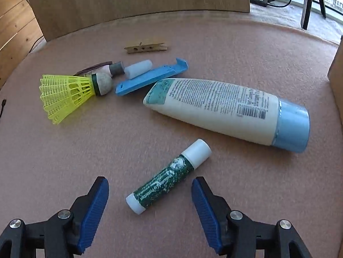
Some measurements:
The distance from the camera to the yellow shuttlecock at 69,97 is 17 centimetres.
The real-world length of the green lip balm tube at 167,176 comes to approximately 7 centimetres.
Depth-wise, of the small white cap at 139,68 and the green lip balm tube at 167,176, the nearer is the green lip balm tube.
